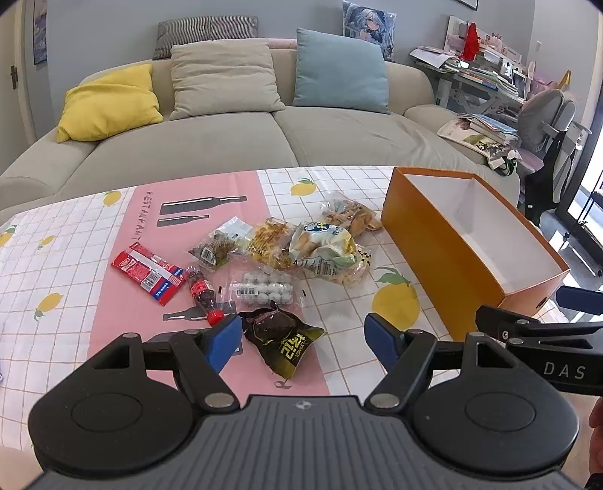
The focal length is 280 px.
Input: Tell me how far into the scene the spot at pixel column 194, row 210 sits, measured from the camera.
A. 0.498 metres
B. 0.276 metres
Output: A. 0.498 metres
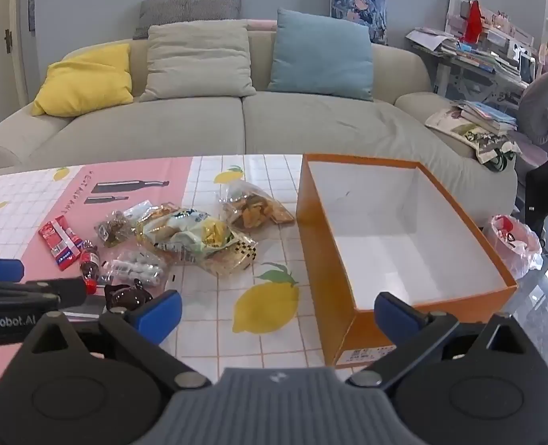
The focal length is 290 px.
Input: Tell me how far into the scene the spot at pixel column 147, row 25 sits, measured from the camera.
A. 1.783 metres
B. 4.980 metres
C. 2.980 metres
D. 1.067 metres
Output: D. 1.067 metres
